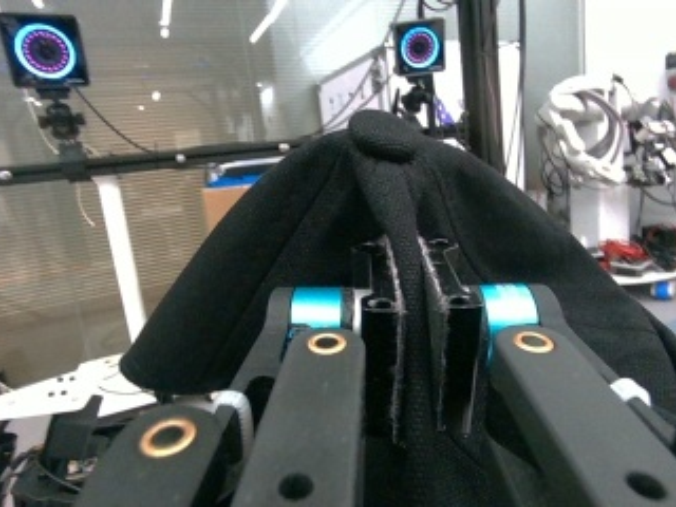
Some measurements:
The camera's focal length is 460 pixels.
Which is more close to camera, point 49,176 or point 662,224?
Point 49,176.
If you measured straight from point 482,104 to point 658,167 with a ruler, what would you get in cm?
Approximately 192cm.
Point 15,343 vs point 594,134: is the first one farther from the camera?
No.
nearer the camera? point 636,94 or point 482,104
Point 482,104.
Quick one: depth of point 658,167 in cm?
Approximately 256cm.
